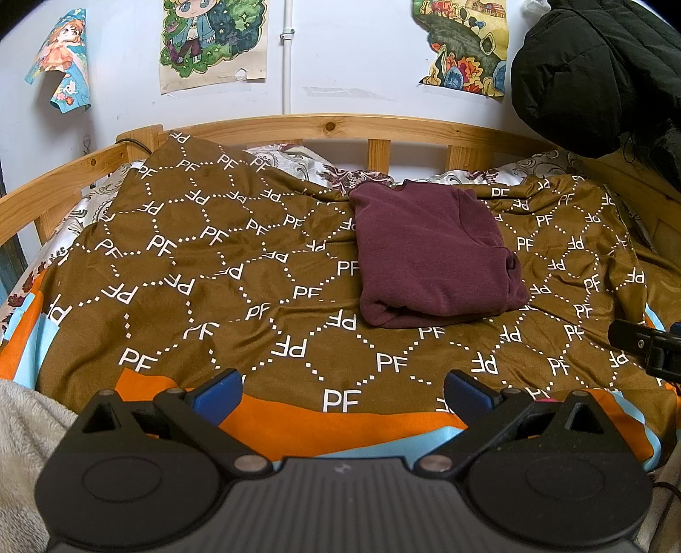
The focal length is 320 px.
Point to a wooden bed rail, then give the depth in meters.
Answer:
(341,128), 0.603 meters

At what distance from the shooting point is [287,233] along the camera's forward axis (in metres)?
0.479

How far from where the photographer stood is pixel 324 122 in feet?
1.947

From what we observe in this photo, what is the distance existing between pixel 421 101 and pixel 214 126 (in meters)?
0.476

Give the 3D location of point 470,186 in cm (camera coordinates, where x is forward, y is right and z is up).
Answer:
(51.1, 22.8, 19.6)

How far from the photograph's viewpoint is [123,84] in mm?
500

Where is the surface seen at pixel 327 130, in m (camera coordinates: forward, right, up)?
(0.603, -0.035, 0.349)

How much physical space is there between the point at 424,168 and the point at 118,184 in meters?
0.640

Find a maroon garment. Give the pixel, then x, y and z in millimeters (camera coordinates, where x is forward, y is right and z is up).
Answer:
[430, 255], at (358, 101, 47)

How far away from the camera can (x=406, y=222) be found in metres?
0.404

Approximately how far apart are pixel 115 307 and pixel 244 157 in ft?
1.235

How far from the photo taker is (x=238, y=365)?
287mm

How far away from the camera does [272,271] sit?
1.294 feet

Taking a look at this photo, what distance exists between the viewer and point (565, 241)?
1.458 ft

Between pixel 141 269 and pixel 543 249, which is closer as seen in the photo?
pixel 141 269

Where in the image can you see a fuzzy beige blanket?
(21, 426)

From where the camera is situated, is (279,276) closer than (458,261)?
No

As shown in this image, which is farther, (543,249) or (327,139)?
(327,139)

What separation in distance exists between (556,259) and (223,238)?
50.9cm

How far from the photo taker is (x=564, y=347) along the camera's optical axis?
319 mm
